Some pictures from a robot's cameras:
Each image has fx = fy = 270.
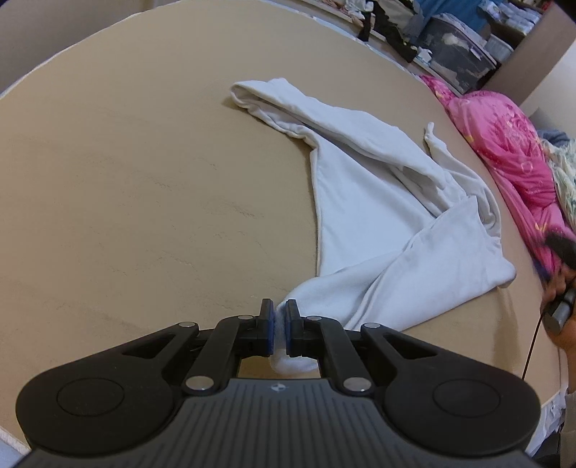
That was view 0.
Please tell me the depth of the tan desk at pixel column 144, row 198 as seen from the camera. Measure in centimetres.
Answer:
around 23.6 cm
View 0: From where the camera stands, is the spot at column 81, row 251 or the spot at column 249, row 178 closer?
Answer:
the spot at column 81, row 251
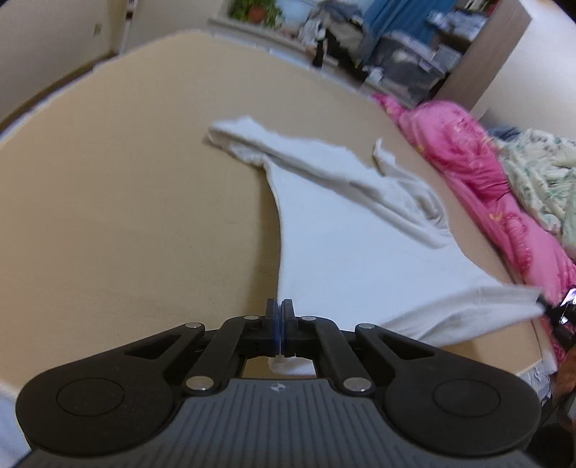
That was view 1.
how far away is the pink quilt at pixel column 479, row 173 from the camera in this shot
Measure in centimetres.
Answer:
around 100.3 cm
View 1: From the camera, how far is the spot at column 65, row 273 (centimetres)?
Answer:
around 21.8 cm
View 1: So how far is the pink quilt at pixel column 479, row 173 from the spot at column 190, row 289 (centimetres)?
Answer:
around 132.5 cm
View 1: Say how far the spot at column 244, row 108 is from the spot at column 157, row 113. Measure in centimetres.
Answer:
around 23.6 cm
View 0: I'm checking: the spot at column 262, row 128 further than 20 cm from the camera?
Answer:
yes
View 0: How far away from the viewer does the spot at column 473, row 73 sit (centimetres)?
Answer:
around 142.7 cm
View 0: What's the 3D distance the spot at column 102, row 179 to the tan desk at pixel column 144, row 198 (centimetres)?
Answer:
around 5.6 cm
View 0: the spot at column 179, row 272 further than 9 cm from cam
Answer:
yes
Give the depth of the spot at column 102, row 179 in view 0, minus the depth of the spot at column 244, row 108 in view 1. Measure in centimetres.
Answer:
-39.0 cm
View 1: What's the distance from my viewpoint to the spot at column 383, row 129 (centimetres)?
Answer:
around 109.4 cm
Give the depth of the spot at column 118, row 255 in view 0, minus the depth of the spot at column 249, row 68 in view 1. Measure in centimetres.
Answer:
-67.3 cm
